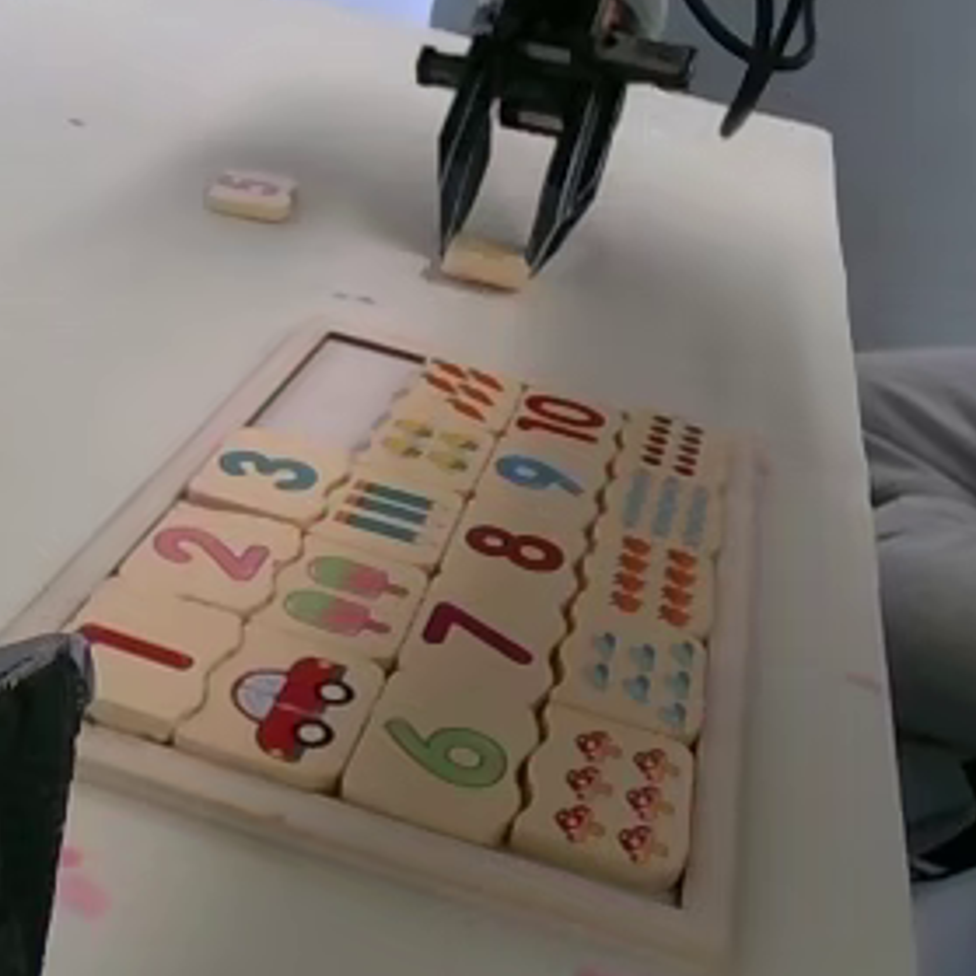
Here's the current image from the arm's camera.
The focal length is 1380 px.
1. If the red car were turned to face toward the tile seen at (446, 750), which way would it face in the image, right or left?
right
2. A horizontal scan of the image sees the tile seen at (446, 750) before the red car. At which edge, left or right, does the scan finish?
left
